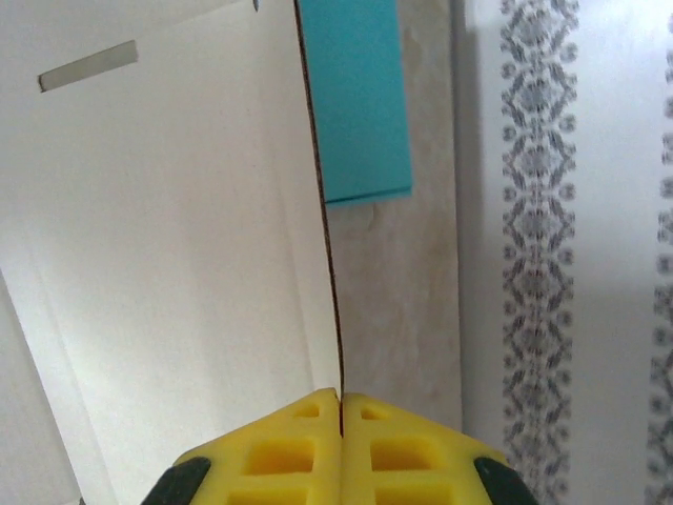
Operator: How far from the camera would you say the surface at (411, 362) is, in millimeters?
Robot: 410 millimeters
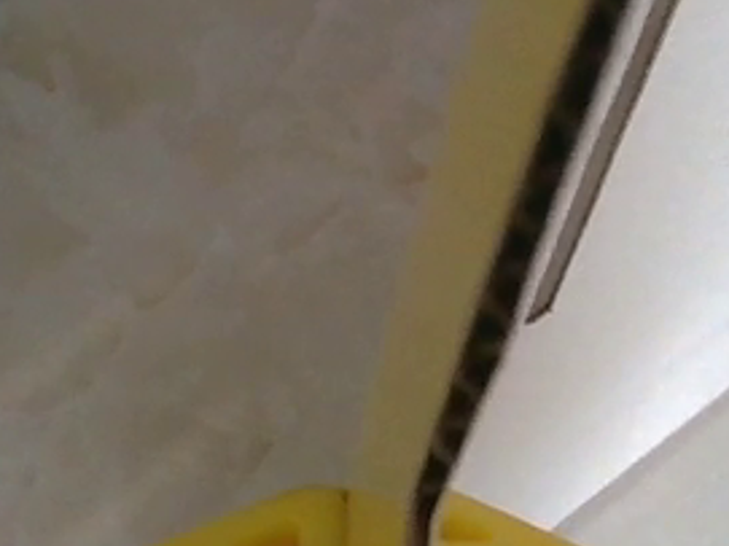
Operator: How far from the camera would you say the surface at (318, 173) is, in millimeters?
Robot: 279 millimeters
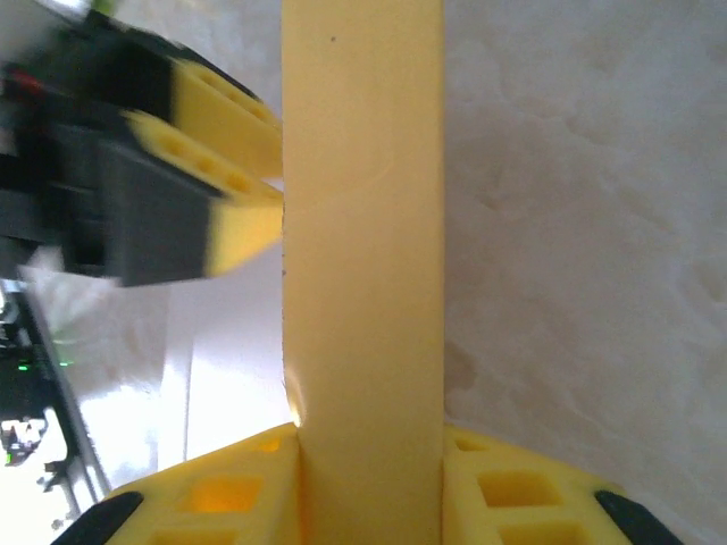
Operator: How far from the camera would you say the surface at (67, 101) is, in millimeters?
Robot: 136 millimeters
